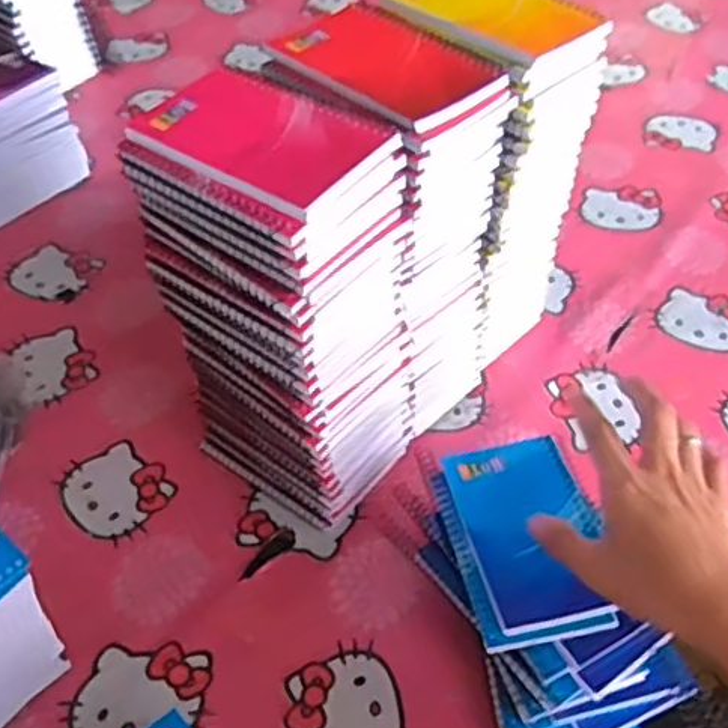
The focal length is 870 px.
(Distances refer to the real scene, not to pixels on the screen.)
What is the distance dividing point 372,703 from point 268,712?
0.216 feet

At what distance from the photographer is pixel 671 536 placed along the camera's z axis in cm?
44.6

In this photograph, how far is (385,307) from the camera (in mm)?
548

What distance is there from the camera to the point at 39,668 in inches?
22.03

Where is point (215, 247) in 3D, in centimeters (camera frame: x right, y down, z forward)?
(-8.2, -6.4, 48.3)

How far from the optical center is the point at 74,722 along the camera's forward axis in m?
0.544

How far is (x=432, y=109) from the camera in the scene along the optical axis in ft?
1.590

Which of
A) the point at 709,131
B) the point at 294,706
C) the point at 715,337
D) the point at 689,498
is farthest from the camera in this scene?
the point at 709,131

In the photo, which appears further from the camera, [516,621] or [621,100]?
[621,100]

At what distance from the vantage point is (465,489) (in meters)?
0.574

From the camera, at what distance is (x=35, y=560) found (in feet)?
2.049

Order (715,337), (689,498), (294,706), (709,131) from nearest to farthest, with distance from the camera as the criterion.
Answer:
(689,498), (294,706), (715,337), (709,131)

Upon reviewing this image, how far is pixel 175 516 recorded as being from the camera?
25.54 inches

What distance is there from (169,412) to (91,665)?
21.1cm

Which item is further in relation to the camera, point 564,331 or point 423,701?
point 564,331

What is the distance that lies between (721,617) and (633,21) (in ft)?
3.167

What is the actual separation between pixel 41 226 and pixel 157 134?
0.469 m

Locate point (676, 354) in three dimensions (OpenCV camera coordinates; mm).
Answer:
(272, -9, 753)

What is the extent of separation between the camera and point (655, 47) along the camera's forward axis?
3.673 ft

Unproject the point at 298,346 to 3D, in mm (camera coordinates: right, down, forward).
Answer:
(-37, -10, 490)

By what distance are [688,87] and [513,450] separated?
2.225 feet

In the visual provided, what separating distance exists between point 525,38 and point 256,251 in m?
0.244

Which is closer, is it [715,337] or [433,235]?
[433,235]
